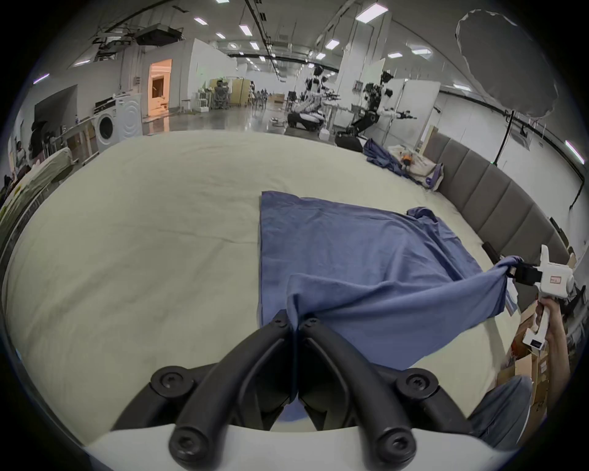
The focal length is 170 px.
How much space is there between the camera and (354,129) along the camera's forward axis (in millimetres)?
2166

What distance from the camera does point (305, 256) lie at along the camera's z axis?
26.9 cm

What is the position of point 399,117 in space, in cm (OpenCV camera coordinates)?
(149.4, -168.7, 180.8)

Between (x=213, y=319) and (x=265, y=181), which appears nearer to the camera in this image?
(x=213, y=319)

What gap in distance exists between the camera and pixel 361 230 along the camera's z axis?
33.9 centimetres

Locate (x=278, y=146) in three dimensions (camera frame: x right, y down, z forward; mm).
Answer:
(-68, -381, 672)

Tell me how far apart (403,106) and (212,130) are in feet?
10.55

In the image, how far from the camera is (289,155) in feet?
1.97

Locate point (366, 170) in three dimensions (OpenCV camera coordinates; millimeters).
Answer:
(308, -283, 678)

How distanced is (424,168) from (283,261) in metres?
1.02

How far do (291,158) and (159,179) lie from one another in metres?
0.43

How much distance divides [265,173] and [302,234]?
246 mm

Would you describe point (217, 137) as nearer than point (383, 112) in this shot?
Yes

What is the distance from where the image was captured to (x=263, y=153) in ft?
1.86

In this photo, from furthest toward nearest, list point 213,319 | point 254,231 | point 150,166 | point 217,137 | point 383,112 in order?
point 383,112 → point 217,137 → point 150,166 → point 254,231 → point 213,319

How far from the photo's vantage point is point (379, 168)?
76.8 centimetres

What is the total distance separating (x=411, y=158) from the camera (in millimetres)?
810

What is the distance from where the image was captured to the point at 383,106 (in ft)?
5.70

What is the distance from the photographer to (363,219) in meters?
0.38

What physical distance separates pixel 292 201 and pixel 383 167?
699 millimetres

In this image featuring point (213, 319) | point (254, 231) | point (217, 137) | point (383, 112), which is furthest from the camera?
point (383, 112)

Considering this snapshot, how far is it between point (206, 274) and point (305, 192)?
298 mm
